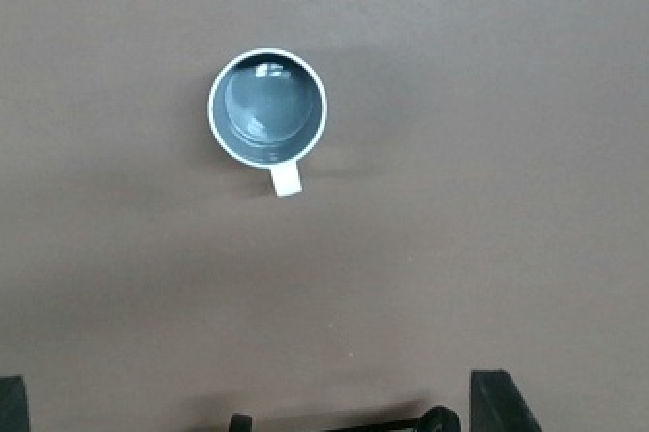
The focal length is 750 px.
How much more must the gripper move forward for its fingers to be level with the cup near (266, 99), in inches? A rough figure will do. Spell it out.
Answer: eighteen inches
